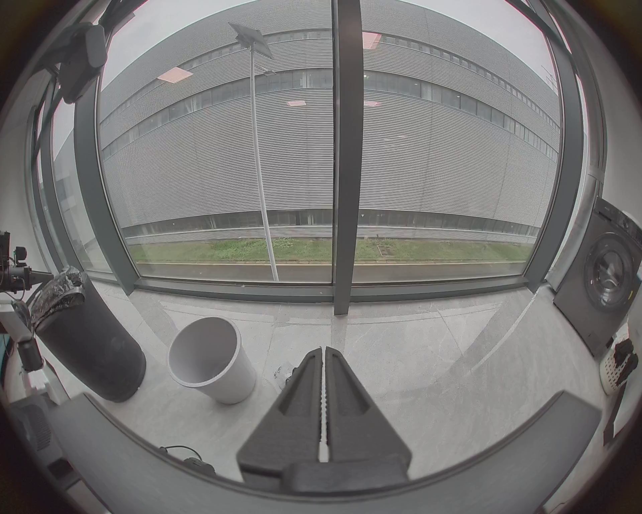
Say the depth of the point at 347,135.
41.3cm

what depth is the point at 354,351 at
60.1cm

How far does the camera sit from the point at 356,359?
57.4cm

Quick one: depth of the point at 385,344?
61.7cm

What distance is the point at 184,194 from the camera at?
64.6cm

